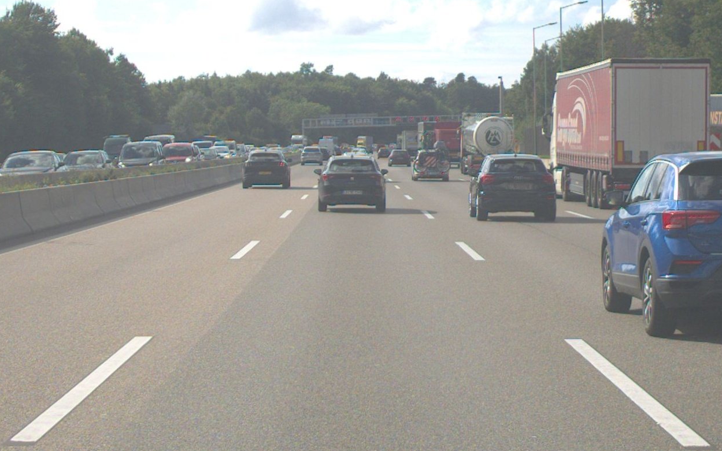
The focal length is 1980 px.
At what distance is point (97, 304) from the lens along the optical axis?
65.5ft

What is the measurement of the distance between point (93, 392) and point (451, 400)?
2.28 m

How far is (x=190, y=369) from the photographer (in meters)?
13.9

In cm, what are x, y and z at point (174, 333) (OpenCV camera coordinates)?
(-156, 90, 1670)

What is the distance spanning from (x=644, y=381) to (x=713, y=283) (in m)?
1.67

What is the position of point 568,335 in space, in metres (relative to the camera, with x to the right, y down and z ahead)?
(1.74, 0.92, 16.60)

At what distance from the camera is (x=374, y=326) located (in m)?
17.3

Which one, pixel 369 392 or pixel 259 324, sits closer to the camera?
pixel 369 392

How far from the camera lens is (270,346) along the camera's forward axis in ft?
51.1

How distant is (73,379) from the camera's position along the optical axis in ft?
43.9

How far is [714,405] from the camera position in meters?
12.2

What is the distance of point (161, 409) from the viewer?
11.9 m

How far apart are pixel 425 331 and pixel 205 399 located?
4993 millimetres

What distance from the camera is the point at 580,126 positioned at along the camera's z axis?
63.4m

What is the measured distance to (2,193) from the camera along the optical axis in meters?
33.1

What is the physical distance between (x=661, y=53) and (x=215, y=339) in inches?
1372

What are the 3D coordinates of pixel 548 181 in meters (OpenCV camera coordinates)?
(4.08, -0.95, 42.88)

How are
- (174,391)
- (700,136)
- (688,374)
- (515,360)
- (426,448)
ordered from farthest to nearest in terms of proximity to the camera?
(700,136)
(515,360)
(688,374)
(174,391)
(426,448)

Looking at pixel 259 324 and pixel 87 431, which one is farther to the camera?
pixel 259 324

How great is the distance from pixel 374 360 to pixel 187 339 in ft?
6.67

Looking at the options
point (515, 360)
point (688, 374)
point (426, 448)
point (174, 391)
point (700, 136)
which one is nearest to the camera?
point (426, 448)

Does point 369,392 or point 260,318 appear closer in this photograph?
point 369,392

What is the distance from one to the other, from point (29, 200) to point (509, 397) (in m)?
24.0
